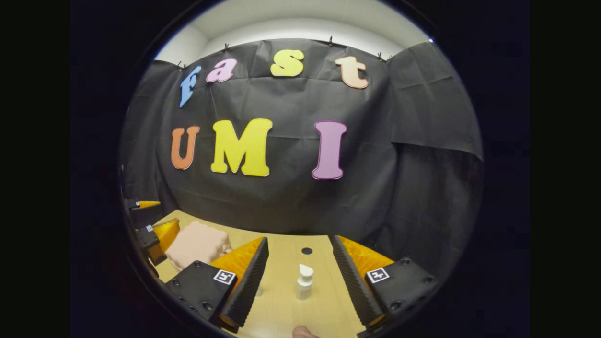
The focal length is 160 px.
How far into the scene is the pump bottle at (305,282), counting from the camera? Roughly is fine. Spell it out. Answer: Three hundred seven millimetres.
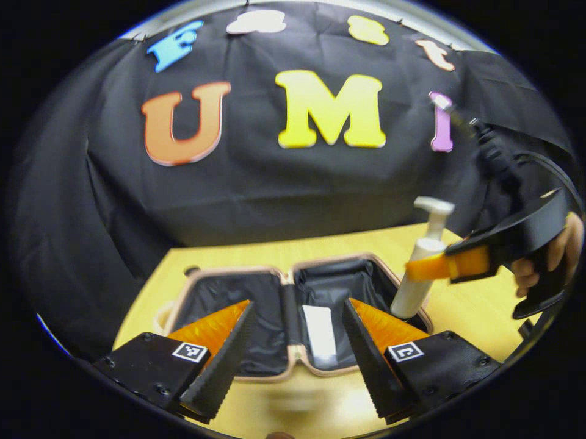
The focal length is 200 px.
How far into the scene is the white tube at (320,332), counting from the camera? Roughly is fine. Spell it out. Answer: Three hundred four millimetres.
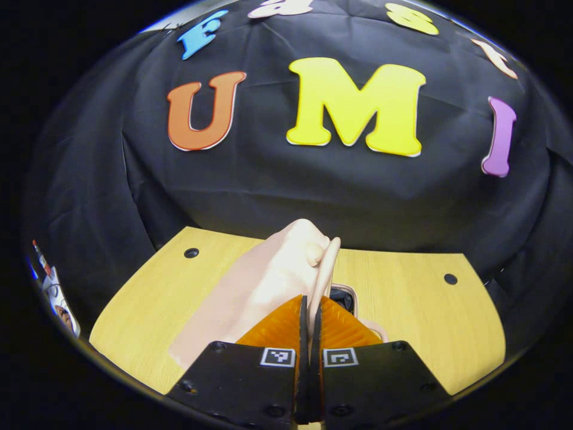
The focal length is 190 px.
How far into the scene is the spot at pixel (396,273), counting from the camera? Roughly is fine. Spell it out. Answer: Four hundred sixty-four millimetres.
